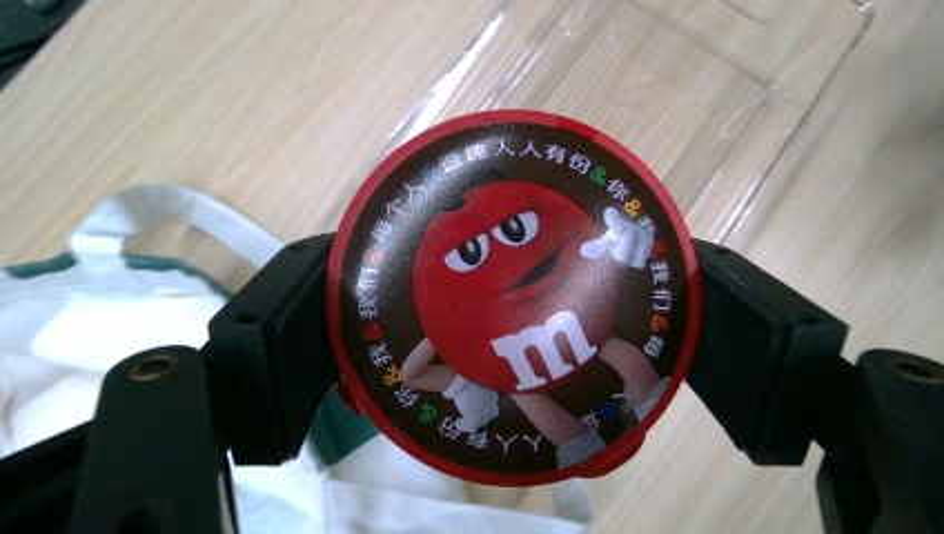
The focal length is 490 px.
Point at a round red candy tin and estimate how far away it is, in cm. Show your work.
Position in the image: (515, 297)
Opposite edges: (513, 112), (513, 483)
Size in pixels = 483 - 112 = 371 px
Real size ≈ 6.6 cm
Depth = focal length * real size / size in pixels = 490 * 6.6 / 371 = 8.7 cm
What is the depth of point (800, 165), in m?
0.308
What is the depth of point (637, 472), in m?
0.285
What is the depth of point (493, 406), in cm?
8.6
